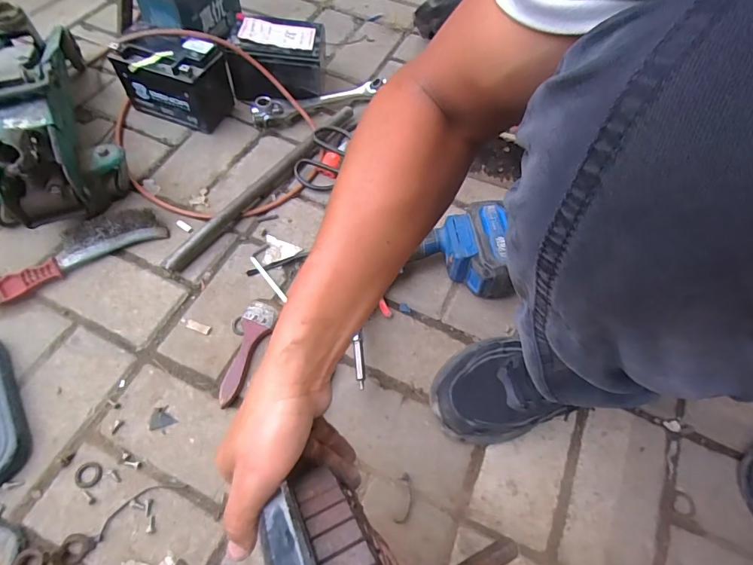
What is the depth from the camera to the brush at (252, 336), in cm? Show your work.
Edges: (274, 302), (220, 405)
Real size across the view ≈ 13.9 cm
Apparent size = √((274 - 220)² + (405 - 302)²) = 116 px
Focal length ≈ 430 px
Depth = focal length · real size / apparent size = 430 · 13.9 / 116 = 51.5 cm
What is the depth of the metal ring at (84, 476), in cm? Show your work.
Edges: (74, 475), (102, 475)
Real size across the view ≈ 2.9 cm
Apparent size = 102 - 74 = 28 px
Depth = focal length · real size / apparent size = 430 · 2.9 / 28 = 44.5 cm
